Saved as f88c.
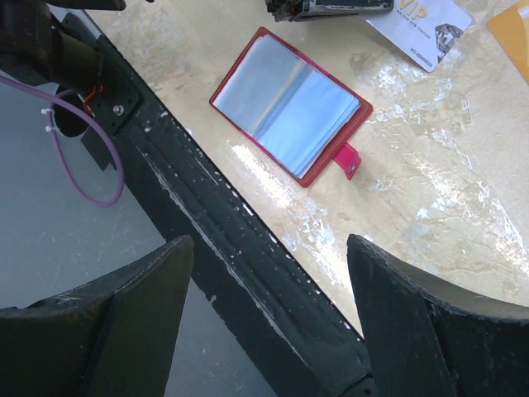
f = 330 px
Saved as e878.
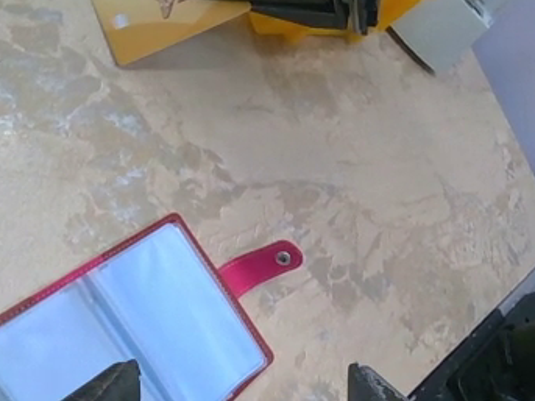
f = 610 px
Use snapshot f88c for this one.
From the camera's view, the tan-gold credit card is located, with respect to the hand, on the right.
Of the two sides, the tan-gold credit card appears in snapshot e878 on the left.
